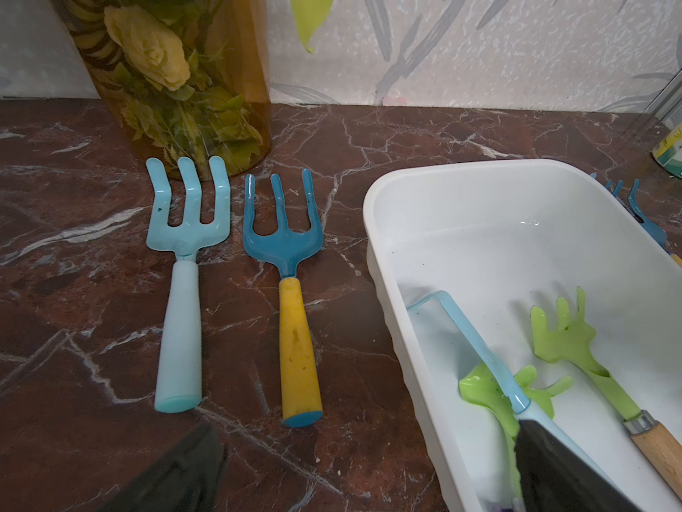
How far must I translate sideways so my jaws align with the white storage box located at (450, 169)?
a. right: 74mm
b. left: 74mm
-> a
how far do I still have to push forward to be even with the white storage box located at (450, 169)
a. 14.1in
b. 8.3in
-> b
